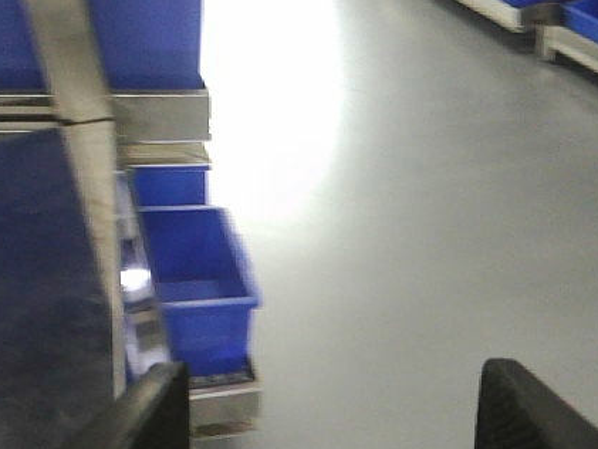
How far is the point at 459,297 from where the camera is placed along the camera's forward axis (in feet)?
5.960

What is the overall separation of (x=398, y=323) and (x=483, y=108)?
1359 mm

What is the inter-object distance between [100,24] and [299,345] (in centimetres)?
99.9

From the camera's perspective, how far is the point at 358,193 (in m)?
2.309

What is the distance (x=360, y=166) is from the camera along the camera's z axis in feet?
8.113

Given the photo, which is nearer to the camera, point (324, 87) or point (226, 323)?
point (226, 323)

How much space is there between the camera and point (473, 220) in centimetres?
213.0

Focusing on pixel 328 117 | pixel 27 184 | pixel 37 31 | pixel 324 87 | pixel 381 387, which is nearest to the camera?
pixel 27 184

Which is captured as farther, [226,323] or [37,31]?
[226,323]

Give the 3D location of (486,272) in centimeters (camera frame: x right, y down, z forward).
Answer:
(51.4, 13.1, 190.4)

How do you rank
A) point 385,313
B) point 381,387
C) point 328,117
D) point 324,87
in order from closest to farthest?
point 381,387
point 385,313
point 328,117
point 324,87

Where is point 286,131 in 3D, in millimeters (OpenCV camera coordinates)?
(-49, -365, 2766)

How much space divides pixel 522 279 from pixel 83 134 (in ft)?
4.463

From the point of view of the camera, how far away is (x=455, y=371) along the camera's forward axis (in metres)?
1.588

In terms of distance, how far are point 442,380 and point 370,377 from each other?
0.536 ft

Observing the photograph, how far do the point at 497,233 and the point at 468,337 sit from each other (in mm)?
486

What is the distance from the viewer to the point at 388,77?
3198mm

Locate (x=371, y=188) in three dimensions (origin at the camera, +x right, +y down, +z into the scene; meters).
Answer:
(0.242, -0.121, 2.340)

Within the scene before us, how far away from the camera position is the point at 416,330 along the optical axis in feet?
5.629

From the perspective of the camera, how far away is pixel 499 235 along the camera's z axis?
2.053 meters

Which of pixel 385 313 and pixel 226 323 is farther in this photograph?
pixel 385 313

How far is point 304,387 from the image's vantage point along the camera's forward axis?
1.580 meters

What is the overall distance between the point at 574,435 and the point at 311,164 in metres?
2.440
